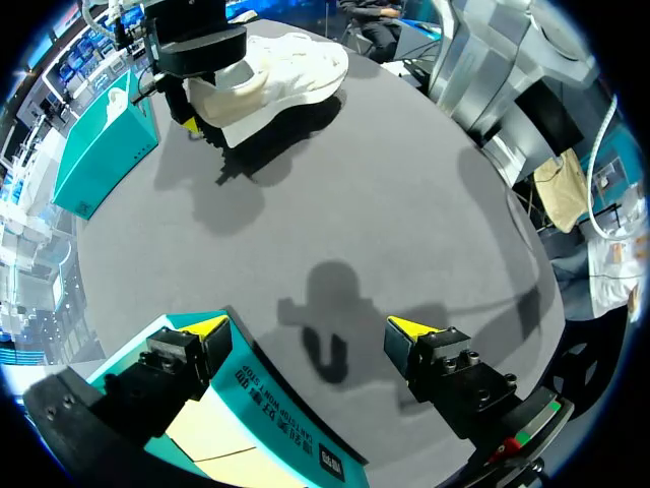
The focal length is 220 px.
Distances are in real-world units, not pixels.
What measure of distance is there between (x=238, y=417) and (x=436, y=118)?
60.8cm

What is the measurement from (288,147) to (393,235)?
0.751 ft

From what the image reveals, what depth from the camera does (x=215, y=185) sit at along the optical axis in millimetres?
329

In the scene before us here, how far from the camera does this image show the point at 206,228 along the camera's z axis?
0.31m

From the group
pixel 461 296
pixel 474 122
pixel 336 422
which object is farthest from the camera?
pixel 474 122

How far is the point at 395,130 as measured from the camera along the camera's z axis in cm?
36.4

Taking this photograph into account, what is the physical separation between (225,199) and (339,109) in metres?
0.28

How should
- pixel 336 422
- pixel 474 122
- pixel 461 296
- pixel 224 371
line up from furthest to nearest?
pixel 474 122 → pixel 461 296 → pixel 336 422 → pixel 224 371

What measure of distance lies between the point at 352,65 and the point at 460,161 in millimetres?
374

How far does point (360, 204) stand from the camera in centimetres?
32.3

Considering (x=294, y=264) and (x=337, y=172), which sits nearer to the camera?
(x=294, y=264)

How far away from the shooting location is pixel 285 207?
0.32 m

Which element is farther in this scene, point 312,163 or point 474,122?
point 474,122

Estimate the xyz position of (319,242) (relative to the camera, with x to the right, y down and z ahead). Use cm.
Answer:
(0.1, -0.1, 30.8)

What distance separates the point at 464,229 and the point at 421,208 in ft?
0.31

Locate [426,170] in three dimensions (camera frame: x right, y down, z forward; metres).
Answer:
(0.197, -0.134, 0.343)

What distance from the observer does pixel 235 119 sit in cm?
22.9

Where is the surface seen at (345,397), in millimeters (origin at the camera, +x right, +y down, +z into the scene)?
(40, 223, 253)

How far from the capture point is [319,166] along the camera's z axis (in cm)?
33.9

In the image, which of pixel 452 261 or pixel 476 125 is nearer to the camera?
pixel 452 261

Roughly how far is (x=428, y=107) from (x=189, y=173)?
54.3 centimetres

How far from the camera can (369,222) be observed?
0.32 m

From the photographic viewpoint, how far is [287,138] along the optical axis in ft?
1.16
